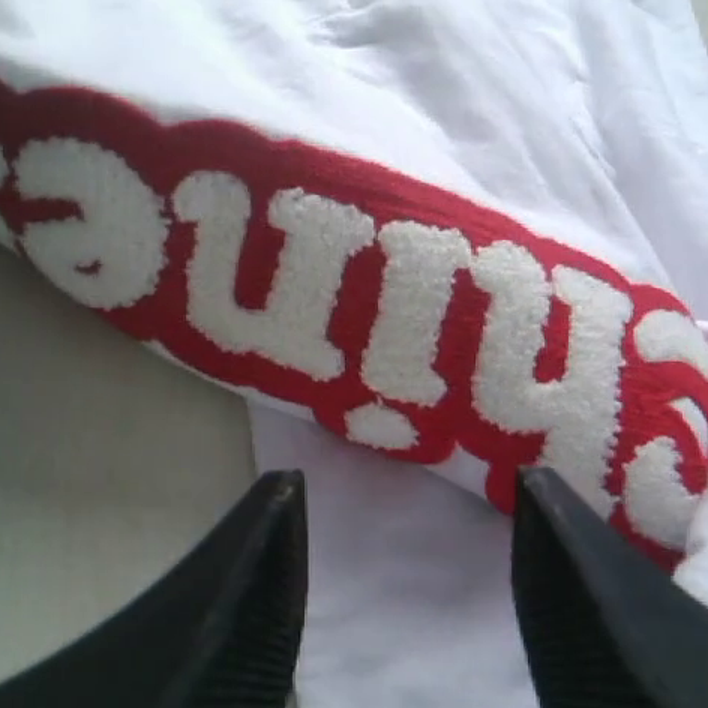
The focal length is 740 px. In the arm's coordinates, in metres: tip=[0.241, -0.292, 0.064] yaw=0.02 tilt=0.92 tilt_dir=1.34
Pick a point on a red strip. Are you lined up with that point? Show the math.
Red strip: pixel (378, 300)
Where the gripper would land, going straight down: (310, 606)
Gap right in the picture ≈ 0.004 m
Gap up in the picture ≈ 0.065 m
Picture right, in the arm's axes = (cos(yaw), sin(yaw)) = (cos(0.02), sin(0.02)) = (1.000, 0.020)
Picture up, in the arm's axes = (-sin(yaw), cos(yaw)) = (-0.020, 1.000)
Move = gap right × picture right + gap up × picture up = 0.004 × (1.000, 0.020) + 0.065 × (-0.020, 1.000) = (0.003, 0.065) m
Goal = tip + move = (0.241, -0.292) + (0.003, 0.065) = (0.244, -0.227) m
Length of the move = √(0.003² + 0.065²) = 0.065 m
Lined up (within 0.02 m)? 0.065 ≥ 0.02, so no
